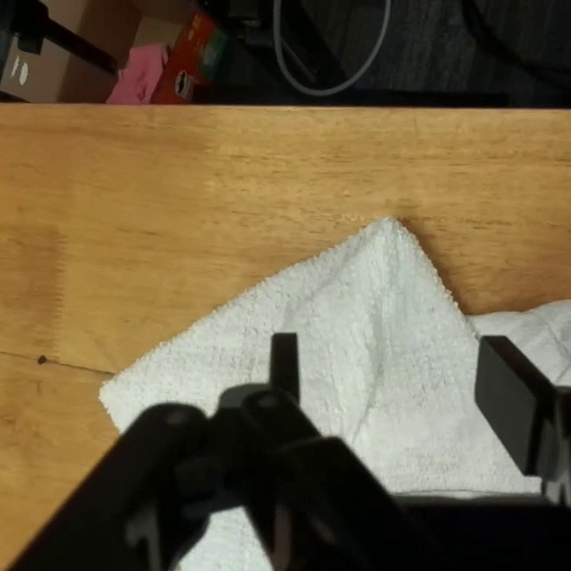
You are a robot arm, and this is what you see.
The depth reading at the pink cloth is 49.0 in.
